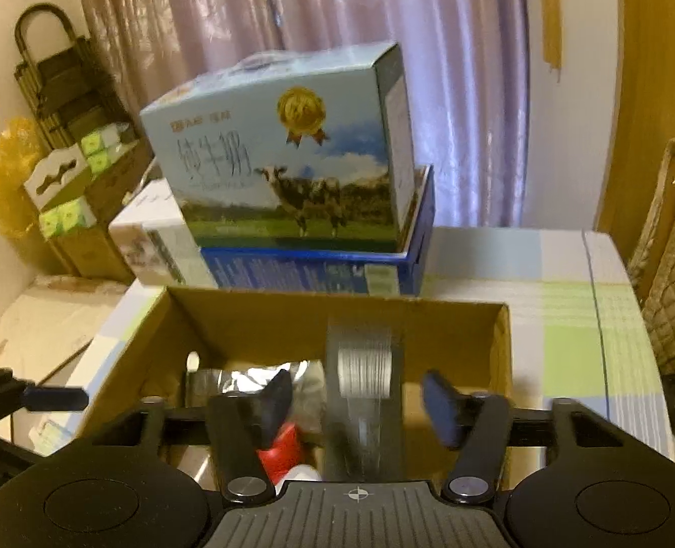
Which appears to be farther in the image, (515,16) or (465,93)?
(465,93)

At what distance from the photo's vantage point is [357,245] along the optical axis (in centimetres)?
40.5

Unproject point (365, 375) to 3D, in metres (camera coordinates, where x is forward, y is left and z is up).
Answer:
(0.125, -0.009, -0.034)

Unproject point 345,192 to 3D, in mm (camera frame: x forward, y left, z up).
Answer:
(363, -7, 79)

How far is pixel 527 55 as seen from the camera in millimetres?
965

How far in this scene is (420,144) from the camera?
4.370 feet

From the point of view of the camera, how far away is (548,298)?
1.382 ft

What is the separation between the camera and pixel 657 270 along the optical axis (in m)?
0.421

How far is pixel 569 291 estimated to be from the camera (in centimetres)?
42.1

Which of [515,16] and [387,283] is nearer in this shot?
[387,283]

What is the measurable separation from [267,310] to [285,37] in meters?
1.211

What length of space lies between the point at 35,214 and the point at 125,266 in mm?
501

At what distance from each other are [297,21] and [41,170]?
1127 millimetres

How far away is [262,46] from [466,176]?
36.35 inches

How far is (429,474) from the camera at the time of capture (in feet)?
0.985

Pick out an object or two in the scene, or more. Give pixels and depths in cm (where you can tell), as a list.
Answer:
- yellow bag (5, 180)
- folded cart (63, 84): 128.4 cm
- black package (364, 392): 12.2 cm

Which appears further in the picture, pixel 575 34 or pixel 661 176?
pixel 575 34

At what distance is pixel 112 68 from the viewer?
1.460m
